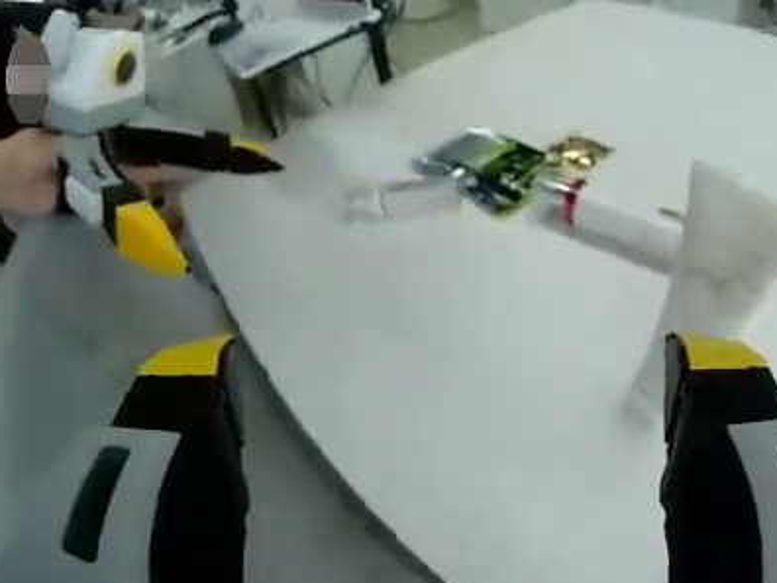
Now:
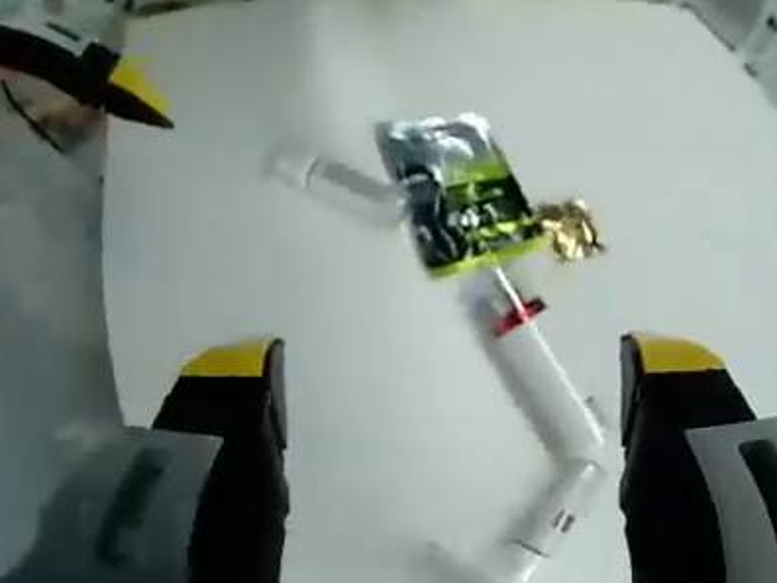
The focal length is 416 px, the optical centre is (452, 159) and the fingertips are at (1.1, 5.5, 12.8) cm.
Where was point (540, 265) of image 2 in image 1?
[571, 174]
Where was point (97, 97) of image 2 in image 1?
[220, 164]
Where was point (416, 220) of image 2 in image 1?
[473, 192]
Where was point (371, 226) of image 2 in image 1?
[441, 212]
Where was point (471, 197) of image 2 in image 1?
[501, 166]
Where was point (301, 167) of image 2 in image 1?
[372, 197]
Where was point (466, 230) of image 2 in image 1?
[508, 184]
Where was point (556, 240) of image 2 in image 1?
[573, 160]
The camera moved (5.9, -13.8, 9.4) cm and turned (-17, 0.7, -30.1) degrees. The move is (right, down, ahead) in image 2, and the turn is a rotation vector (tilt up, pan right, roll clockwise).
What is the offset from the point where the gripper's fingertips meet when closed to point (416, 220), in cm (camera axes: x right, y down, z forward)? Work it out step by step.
In image 1: (473, 192)
Lens distortion: small
With the camera's turn undone = (473, 192) rotated by (17, -0.7, 30.1) degrees = (481, 78)
Disparity in y = 78 - 220 = -142 px
Pixels from centre = 78 - 159 = -81 px
Depth = (focal length × move down - pixels from centre × move ahead) / disparity = (416 × (-13.8) - (-81) × 9.4) / (-142) = (-5740.8 - (-761.4)) / (-142) = -4979.4 / (-142) = 35.1 cm
Right of the camera = (x - centre x) × depth / focal length = (416 - 452) × 35.1 / 416 = -3.0 cm
Down from the camera = (y - centre y) × depth / focal length = (220 - 159) × 35.1 / 416 = 5.1 cm
From the fingertips = (right, down, depth) - fingertips = (-3.0, 5.1, 35.1) - (1.1, 5.5, 12.8) = (-4.1, -0.4, 22.3) cm
Would the fingertips close on that exact spot? no
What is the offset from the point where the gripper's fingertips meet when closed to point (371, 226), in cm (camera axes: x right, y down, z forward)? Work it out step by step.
In image 1: (441, 212)
Lens distortion: small
With the camera's turn undone = (441, 212) rotated by (17, -0.7, 30.1) degrees = (443, 79)
Disparity in y = 79 - 226 = -147 px
Pixels from centre = 79 - 159 = -80 px
Depth = (focal length × move down - pixels from centre × move ahead) / disparity = (416 × (-13.8) - (-80) × 9.4) / (-147) = (-5740.8 - (-752)) / (-147) = -4988.8 / (-147) = 33.9 cm
Right of the camera ≈ -6.7 cm
Down from the camera ≈ 5.6 cm
From the fingertips = (right, down, depth) - fingertips = (-6.7, 5.6, 33.9) - (1.1, 5.5, 12.8) = (-7.8, 0.1, 21.1) cm
Would the fingertips close on that exact spot? no
